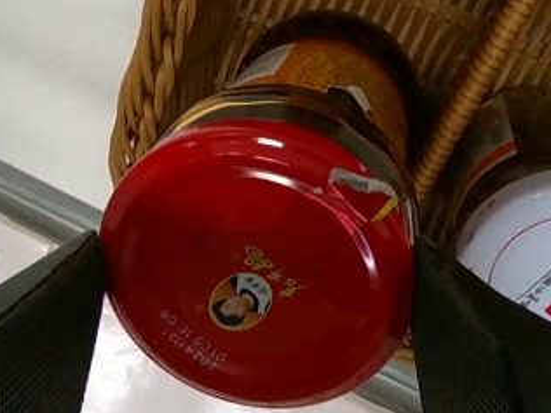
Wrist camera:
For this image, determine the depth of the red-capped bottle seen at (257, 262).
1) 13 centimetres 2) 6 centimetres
1
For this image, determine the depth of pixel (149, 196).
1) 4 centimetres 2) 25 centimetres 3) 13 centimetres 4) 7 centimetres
3
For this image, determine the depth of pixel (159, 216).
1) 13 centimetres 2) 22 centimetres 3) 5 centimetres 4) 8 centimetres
1
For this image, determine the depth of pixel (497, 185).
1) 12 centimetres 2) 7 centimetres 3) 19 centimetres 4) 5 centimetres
3
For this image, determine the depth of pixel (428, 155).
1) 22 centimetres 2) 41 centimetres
1
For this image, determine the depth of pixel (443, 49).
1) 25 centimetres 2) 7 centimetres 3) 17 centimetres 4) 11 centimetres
1
